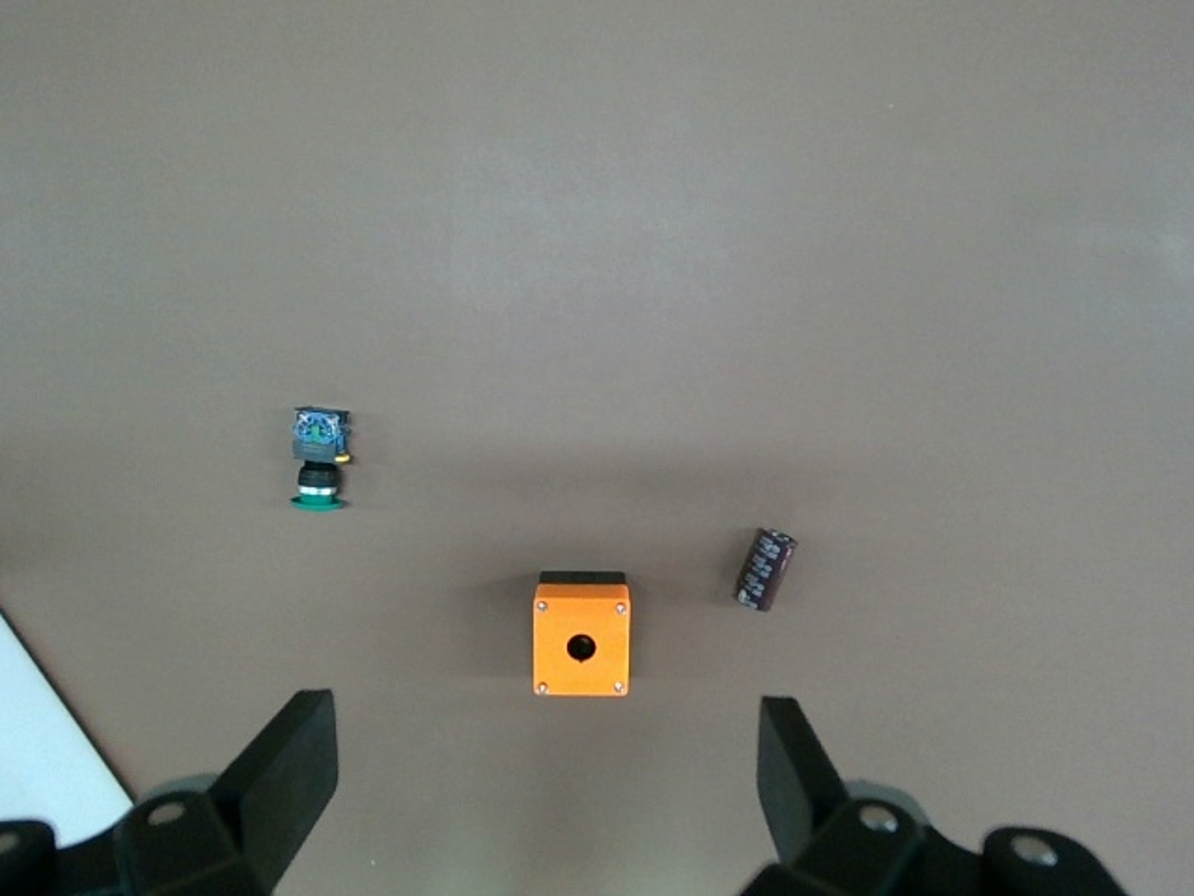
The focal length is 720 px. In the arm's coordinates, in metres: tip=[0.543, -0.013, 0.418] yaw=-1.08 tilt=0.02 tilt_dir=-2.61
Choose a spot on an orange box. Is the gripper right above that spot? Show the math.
Orange box: pixel (583, 607)
Spot straight below the gripper: (582, 454)
Gap right in the image ≈ -0.001 m
Gap up in the image ≈ -0.107 m
Image right, in the arm's axes = (cos(yaw), sin(yaw)) = (cos(-1.08), sin(-1.08)) = (0.471, -0.882)
Image up, in the arm's axes = (-sin(yaw), cos(yaw)) = (0.882, 0.471)
Move = gap right × image right + gap up × image up = -0.001 × (0.471, -0.882) + (-0.107) × (0.882, 0.471) = (-0.095, -0.050) m
Target = tip + move = (0.543, -0.013) + (-0.095, -0.050) = (0.448, -0.063) m
Length of the move = √((-0.095)² + (-0.050)²) = 0.107 m
Lined up (within 0.02 m)? 0.107 ≥ 0.02, so no
